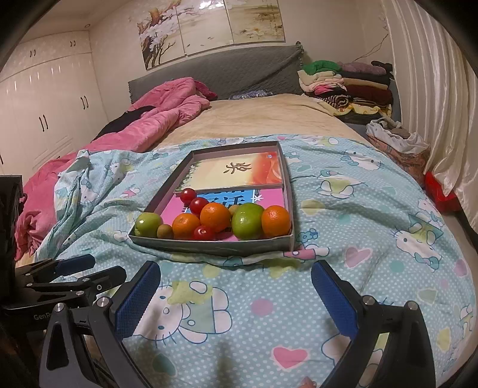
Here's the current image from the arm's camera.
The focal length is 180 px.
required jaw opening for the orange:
3.2 cm
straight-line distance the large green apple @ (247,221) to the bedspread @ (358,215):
17.0 cm
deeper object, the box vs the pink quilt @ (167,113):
the pink quilt
